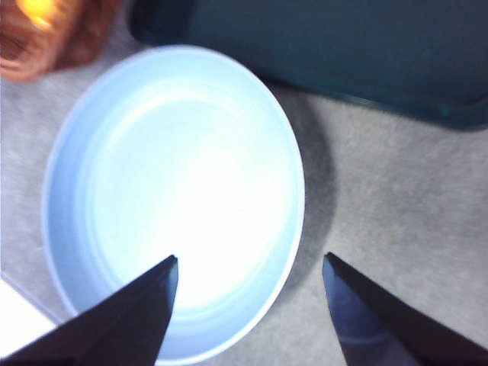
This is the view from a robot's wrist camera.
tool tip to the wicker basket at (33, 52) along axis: 136 mm.
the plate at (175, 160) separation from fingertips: 141 mm.
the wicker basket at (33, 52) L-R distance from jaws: Left 142 mm.
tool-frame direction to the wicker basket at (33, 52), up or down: Up.
